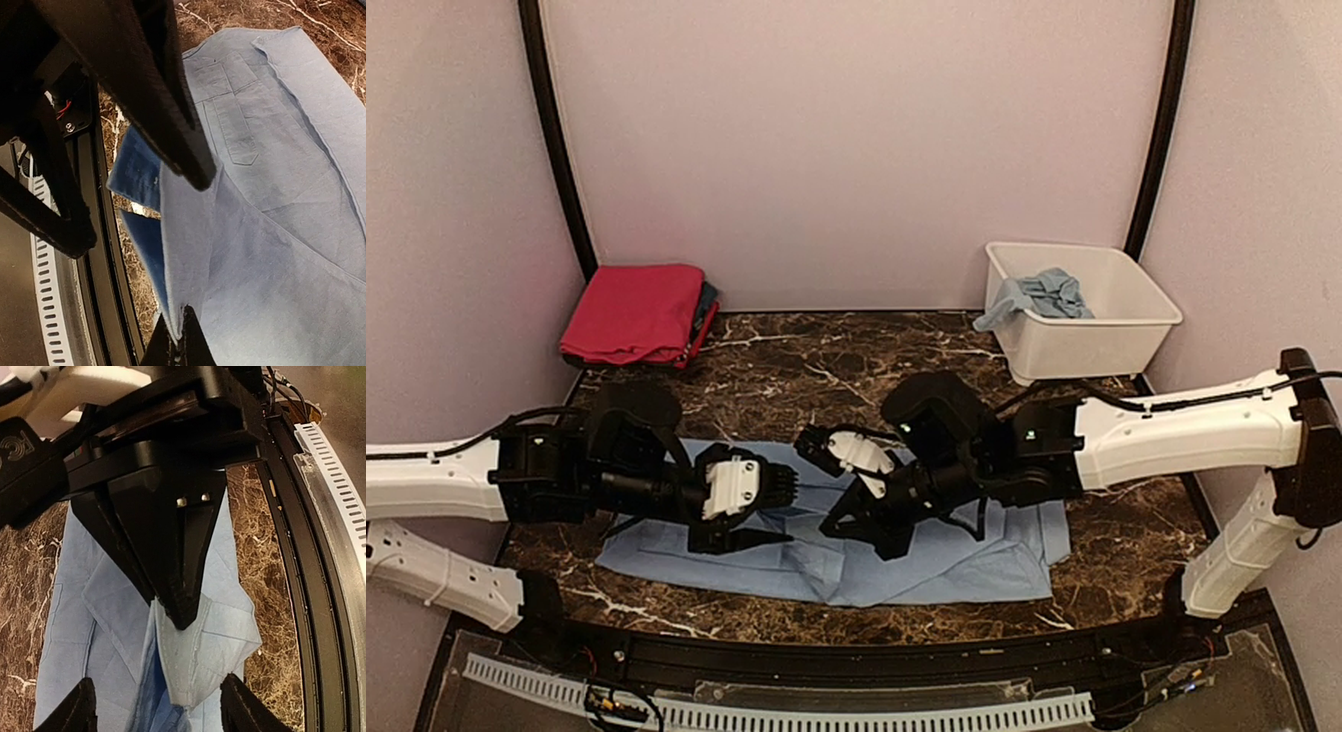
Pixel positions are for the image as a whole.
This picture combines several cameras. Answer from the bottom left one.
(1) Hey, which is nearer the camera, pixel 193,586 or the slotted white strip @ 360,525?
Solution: That would be pixel 193,586.
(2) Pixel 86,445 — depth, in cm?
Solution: It's about 9.0 centimetres away.
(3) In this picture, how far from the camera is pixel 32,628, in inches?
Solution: I'd say 13.5 inches.
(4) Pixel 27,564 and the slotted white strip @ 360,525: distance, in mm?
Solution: Straight line: 516 millimetres.
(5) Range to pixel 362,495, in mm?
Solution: That's 284 millimetres.
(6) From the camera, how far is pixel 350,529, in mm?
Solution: 272 millimetres, roughly.
